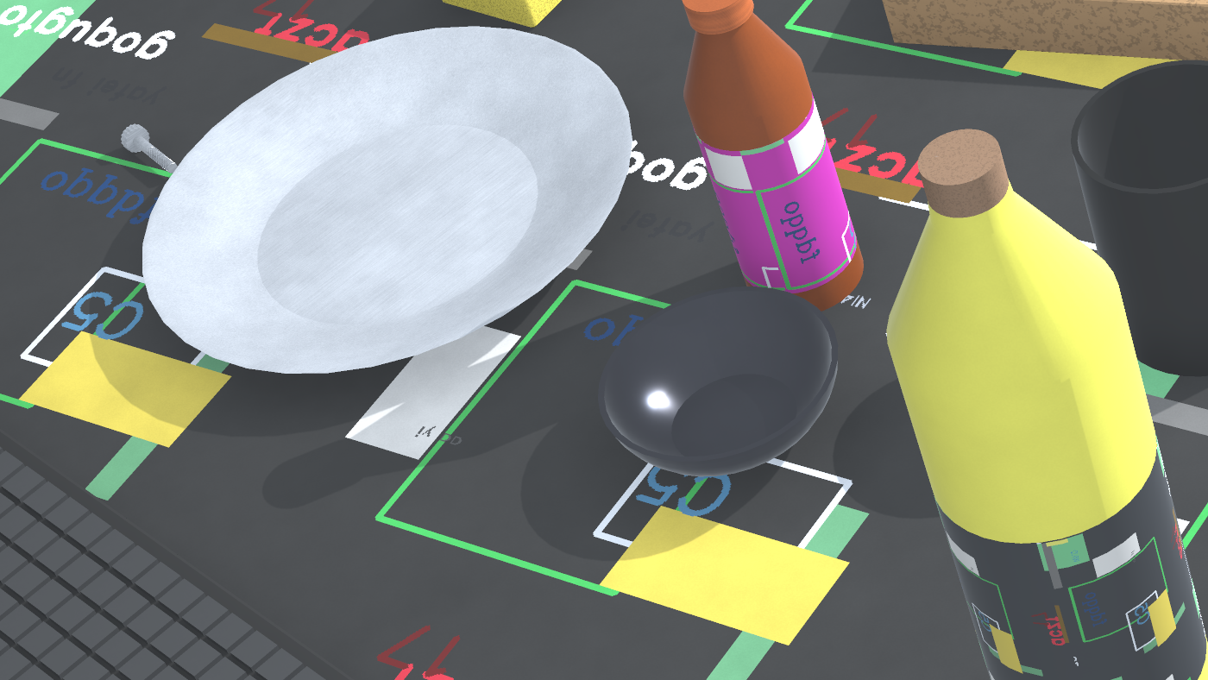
(1) Estimate the camera's range to the spot at pixel (729, 130).
(1) 325 cm (2) 608 cm (3) 174 cm (4) 1137 cm
Solution: 3
(2) 220 cm — is the bottle at (1039, 437) closer than that to the camera?
(1) Yes (2) No
Solution: 1
(3) Where along the depth axis is the bowl at (720, 380), counting from the camera?
(1) 179 cm (2) 85 cm (3) 789 cm (4) 376 cm
Solution: 1
